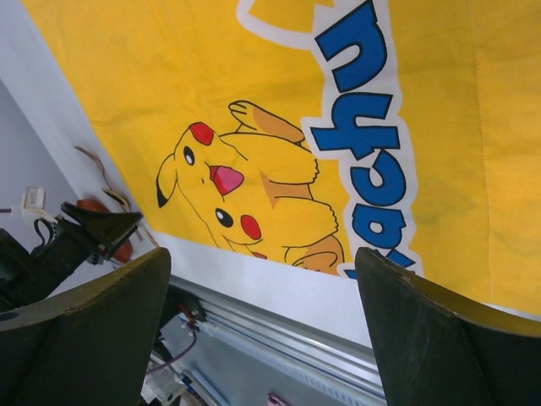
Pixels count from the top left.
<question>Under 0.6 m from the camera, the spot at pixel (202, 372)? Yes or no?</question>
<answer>No.</answer>
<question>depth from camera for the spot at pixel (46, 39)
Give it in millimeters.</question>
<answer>440 mm.</answer>
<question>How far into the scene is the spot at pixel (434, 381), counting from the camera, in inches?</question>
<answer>3.1 in.</answer>
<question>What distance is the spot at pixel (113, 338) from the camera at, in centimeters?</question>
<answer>9.3 cm.</answer>
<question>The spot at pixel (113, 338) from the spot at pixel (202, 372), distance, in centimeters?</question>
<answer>95.9 cm.</answer>
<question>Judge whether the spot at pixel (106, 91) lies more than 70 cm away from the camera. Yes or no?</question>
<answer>No.</answer>
